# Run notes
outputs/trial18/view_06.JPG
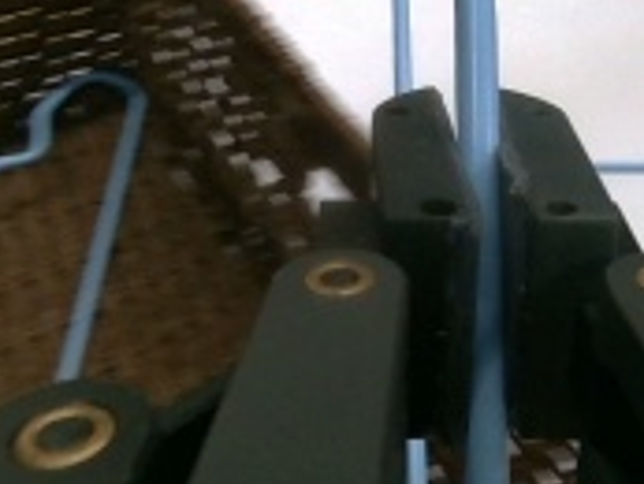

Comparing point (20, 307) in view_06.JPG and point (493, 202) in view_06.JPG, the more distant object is point (20, 307) in view_06.JPG.
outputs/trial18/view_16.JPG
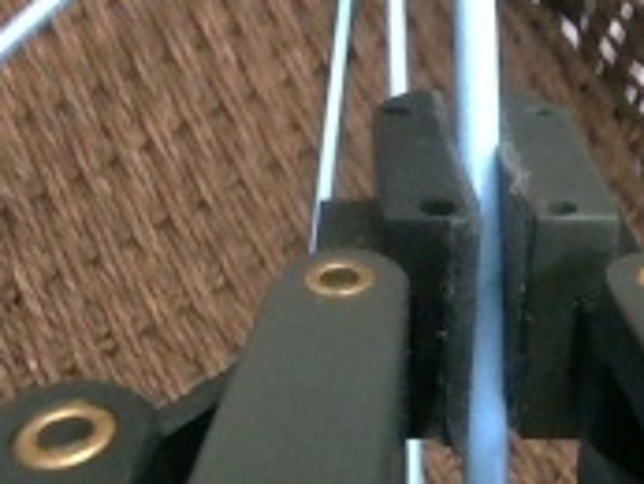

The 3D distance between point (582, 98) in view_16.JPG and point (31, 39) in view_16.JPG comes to 17.8 centimetres.
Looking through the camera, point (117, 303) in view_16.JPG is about 22.7 centimetres away.
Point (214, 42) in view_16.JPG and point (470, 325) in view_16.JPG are 19.6 centimetres apart.
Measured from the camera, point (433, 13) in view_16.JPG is 27.5 centimetres away.
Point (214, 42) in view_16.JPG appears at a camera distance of 26.5 centimetres.
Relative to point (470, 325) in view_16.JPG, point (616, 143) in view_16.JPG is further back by 16.5 centimetres.
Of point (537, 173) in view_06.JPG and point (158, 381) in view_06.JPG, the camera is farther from point (158, 381) in view_06.JPG.
